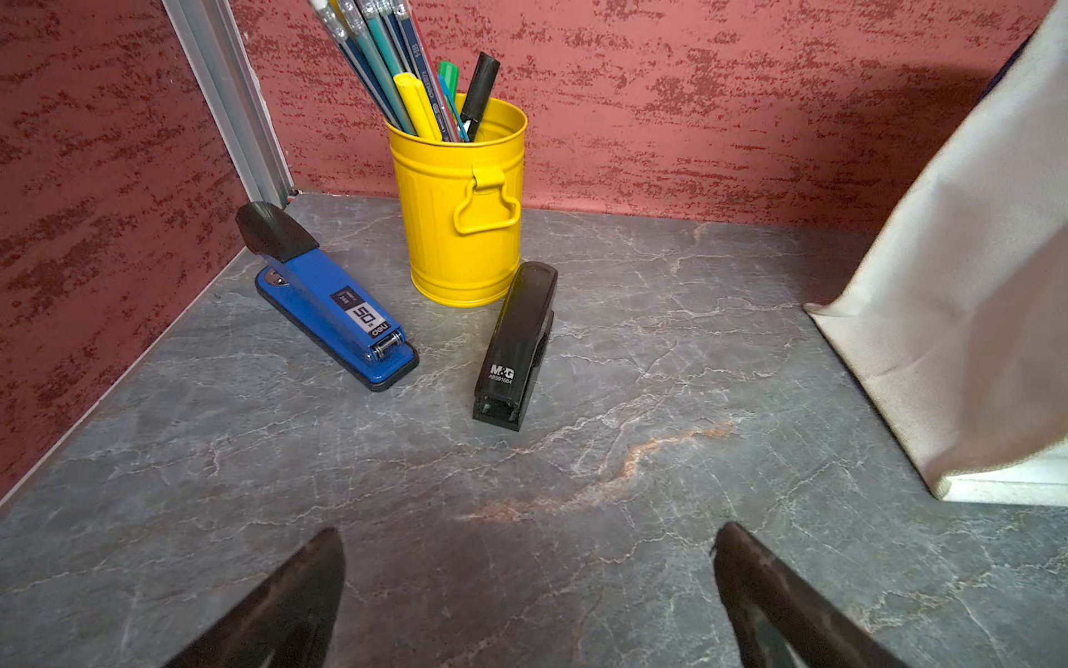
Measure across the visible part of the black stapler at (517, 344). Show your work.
Physical size ≈ 10.4 cm
Opposite edges: (492, 424), (544, 263)
Size in the image = √((544 − 492)² + (424 − 263)²) = 169 px
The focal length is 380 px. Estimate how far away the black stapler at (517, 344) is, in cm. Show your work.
Depth = focal length × physical size / size in the image = 380 × 10.4 / 169 = 23.4 cm
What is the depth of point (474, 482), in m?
0.200
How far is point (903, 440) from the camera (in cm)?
23.2
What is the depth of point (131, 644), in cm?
14.7
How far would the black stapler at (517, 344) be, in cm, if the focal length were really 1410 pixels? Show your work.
Depth = focal length × physical size / size in the image = 1410 × 10.4 / 169 = 86.8 cm
